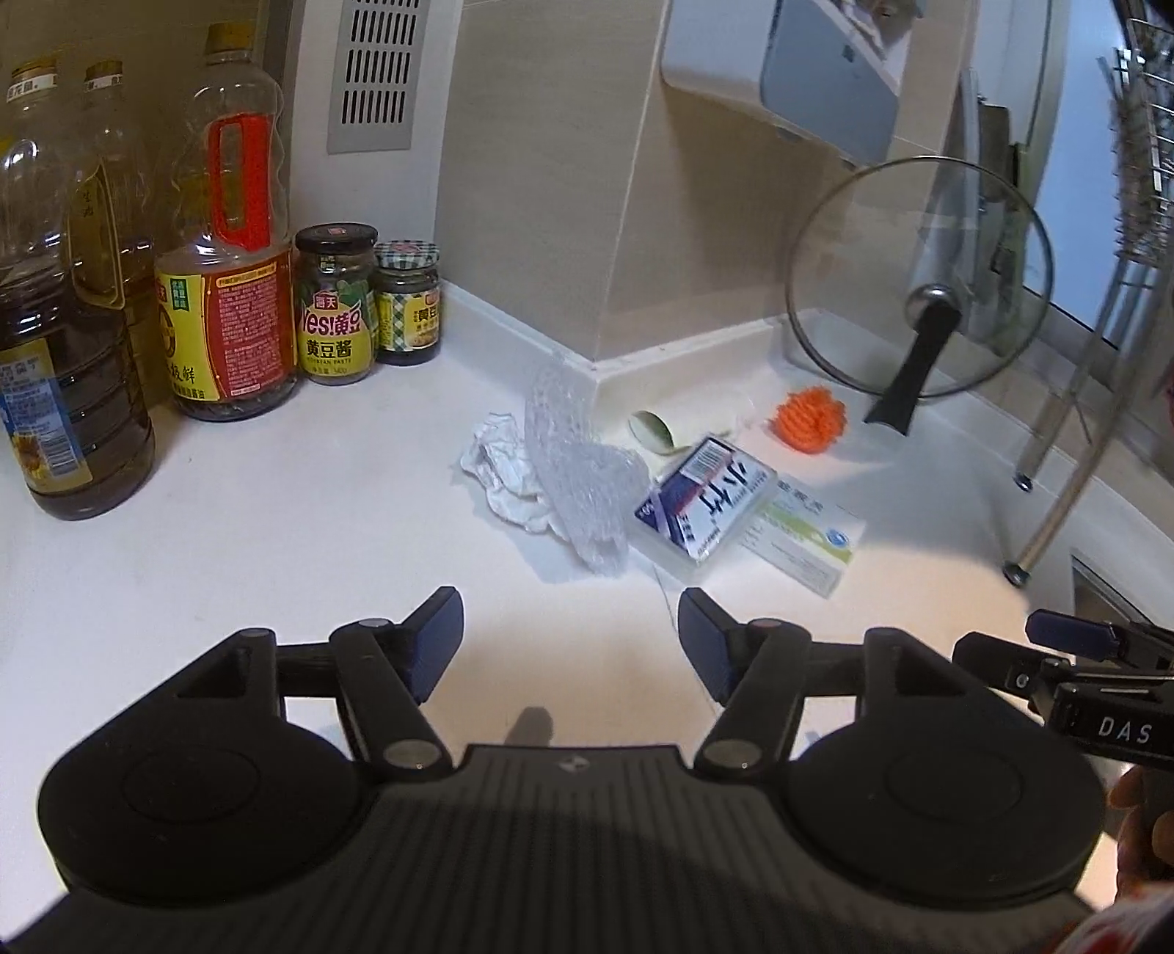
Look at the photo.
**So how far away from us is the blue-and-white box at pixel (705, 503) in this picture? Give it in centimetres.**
30.6 centimetres

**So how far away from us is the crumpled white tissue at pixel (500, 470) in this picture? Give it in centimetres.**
32.2 centimetres

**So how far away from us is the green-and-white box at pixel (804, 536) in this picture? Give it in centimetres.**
32.4 centimetres

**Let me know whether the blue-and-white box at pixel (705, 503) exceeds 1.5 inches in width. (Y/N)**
Y

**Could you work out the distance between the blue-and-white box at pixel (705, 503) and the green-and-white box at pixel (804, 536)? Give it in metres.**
0.078 metres

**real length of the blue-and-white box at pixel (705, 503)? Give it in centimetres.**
8.7 centimetres

